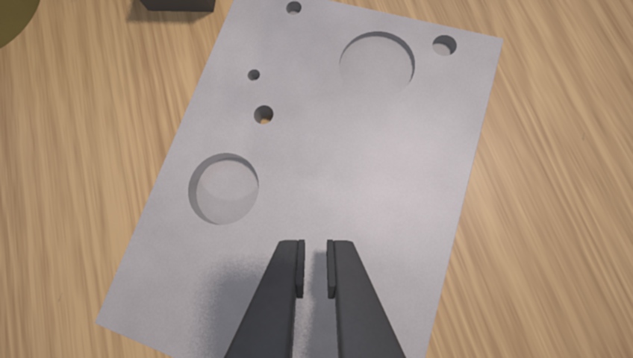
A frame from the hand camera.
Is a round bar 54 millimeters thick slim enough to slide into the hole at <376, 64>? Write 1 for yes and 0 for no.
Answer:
0
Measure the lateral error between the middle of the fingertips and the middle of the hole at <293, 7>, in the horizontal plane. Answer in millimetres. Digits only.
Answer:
121
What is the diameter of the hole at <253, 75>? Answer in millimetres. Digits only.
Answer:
6
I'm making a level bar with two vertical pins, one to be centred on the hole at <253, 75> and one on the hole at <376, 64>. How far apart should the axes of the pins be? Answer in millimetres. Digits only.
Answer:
61
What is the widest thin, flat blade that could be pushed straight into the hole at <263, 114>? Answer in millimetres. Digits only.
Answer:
10
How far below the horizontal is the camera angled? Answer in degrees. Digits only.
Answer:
78
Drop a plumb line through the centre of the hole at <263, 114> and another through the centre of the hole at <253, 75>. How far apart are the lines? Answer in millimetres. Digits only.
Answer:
22
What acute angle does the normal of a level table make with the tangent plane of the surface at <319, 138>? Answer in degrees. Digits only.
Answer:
90
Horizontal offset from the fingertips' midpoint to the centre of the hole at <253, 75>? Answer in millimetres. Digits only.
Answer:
89
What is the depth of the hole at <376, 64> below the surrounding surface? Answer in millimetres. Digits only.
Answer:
3
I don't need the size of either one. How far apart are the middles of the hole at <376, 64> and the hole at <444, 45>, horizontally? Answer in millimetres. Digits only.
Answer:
34
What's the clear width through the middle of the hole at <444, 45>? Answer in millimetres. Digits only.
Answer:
11
